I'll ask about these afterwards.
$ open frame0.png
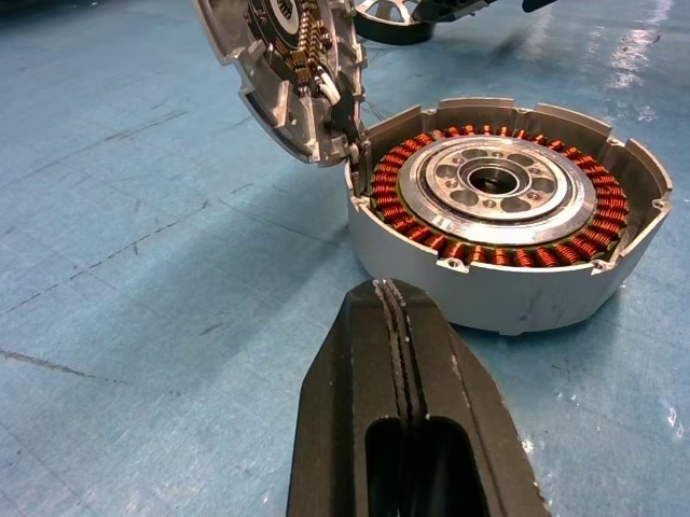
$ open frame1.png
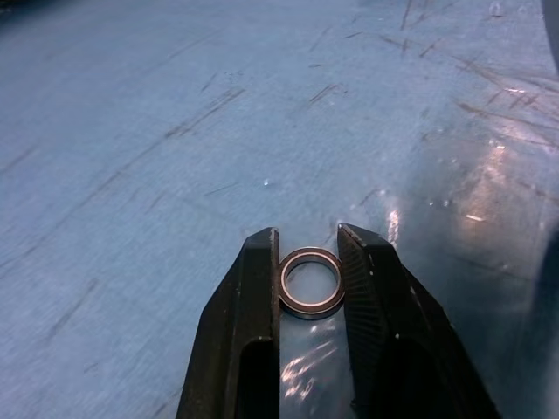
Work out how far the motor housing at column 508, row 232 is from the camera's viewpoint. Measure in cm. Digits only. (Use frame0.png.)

11.8

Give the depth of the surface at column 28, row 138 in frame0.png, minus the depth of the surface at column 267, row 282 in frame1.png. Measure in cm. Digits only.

15.2

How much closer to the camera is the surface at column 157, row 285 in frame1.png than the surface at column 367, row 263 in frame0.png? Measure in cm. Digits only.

2.8

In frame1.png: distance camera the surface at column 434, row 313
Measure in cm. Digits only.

6.8

